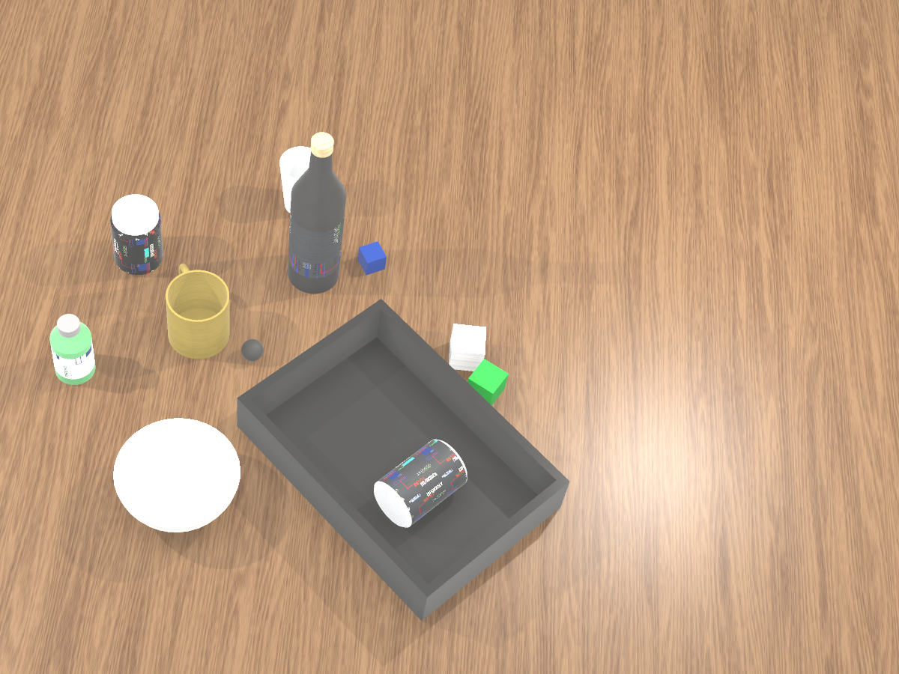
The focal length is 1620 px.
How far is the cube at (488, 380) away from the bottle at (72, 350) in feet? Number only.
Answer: 1.9
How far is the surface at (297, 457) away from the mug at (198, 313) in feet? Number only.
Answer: 1.0
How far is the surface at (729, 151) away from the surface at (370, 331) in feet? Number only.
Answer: 2.3
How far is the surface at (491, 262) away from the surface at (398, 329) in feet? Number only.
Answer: 0.8
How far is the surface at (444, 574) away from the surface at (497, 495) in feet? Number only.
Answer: 0.6
